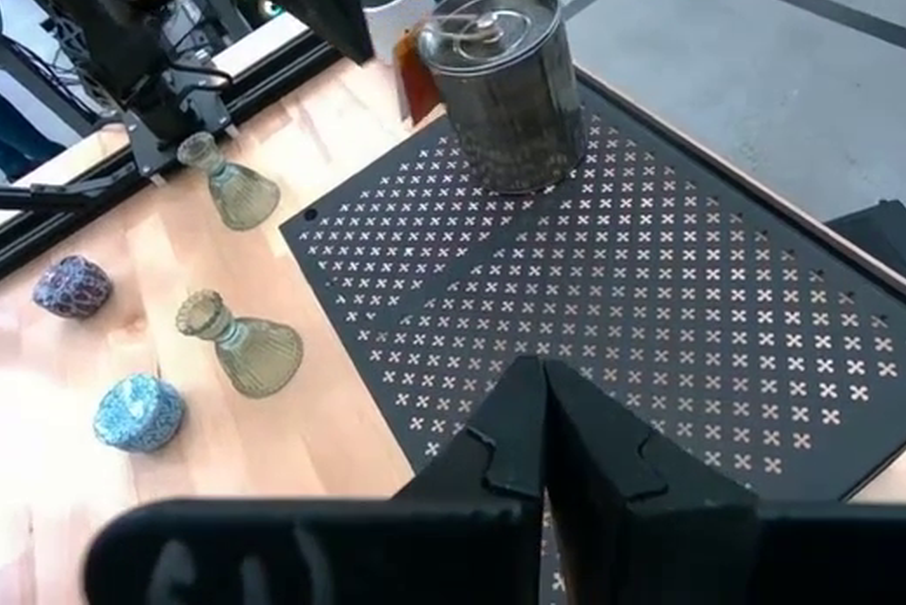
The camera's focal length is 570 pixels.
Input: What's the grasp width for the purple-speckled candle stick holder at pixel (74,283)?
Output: 5.9 cm.
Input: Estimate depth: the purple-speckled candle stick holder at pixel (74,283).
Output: 57.0 cm.
